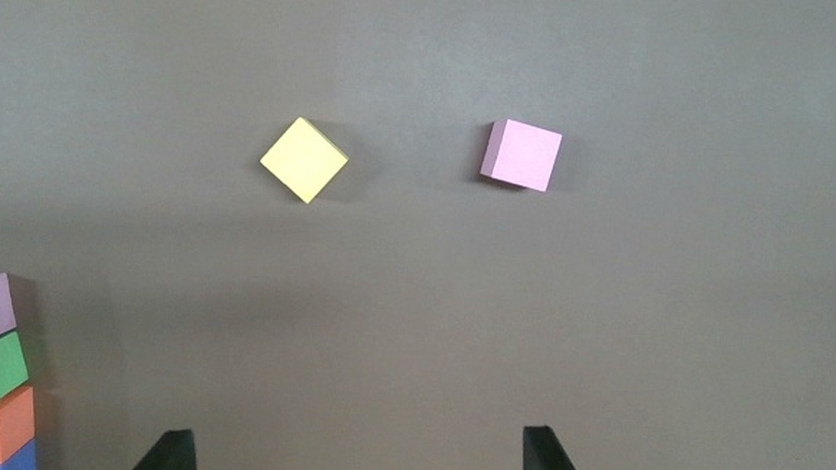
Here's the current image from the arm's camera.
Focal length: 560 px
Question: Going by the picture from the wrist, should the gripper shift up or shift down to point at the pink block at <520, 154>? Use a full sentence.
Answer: To point straight at the pink block at <520, 154>, the robot's hand shifts in its camera picture up.

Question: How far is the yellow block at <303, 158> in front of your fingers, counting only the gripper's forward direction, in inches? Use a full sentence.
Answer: Projected onto the approach axis, the distance from the fingertips to the yellow block at <303, 158> comes to 15.7 in.

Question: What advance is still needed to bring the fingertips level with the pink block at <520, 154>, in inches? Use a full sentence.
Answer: The remaining forward travel before the fingers are even with the pink block at <520, 154> is 16.0 in.

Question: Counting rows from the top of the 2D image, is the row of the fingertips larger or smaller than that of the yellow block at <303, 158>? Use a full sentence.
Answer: The row number is larger for the fingertips.

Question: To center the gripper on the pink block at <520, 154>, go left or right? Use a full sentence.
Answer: Horizontally, the pink block at <520, 154> is offset from the gripper to the right.

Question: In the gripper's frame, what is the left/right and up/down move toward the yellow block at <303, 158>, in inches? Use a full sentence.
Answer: The lateral and vertical move bringing the gripper in line with the yellow block at <303, 158> is 3.1 in to the left and 3.4 in up.

